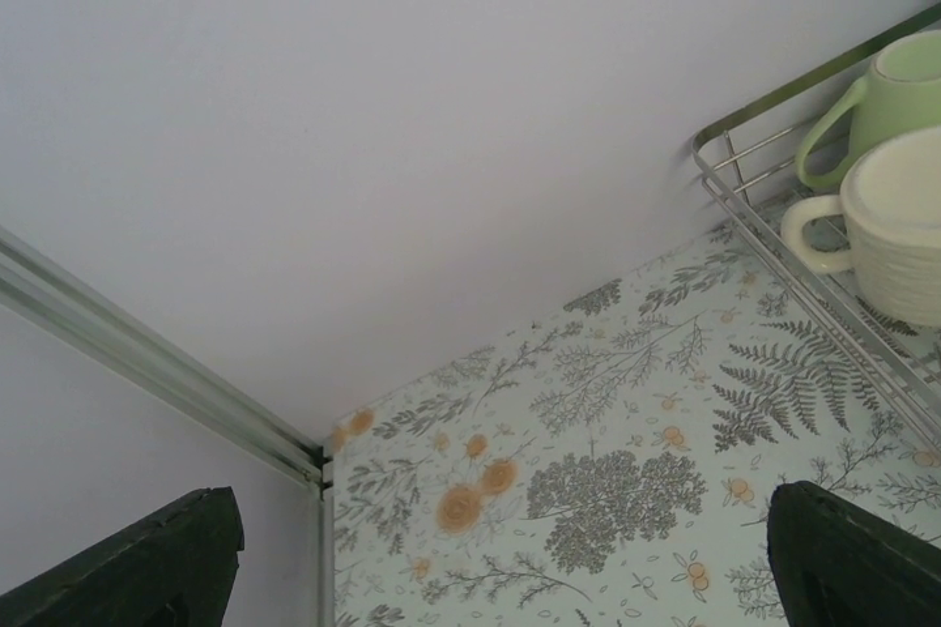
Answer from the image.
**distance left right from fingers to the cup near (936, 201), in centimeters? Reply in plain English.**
Measured left/right from the fingertips, the cup near (936, 201) sits 24.3 cm right.

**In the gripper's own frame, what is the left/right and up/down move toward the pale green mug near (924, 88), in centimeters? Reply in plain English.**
In the tool frame, pointing the fingers straight at the pale green mug near (924, 88) calls for a shift of 26.4 cm right and 5.1 cm up.

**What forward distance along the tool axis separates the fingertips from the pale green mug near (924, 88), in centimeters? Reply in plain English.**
The gripper's remaining advance to be level with the pale green mug near (924, 88) is 30.5 cm.

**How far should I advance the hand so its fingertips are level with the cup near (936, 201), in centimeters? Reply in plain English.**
Along where the gripper points, the separation between its tips and the cup near (936, 201) is 23.9 cm.

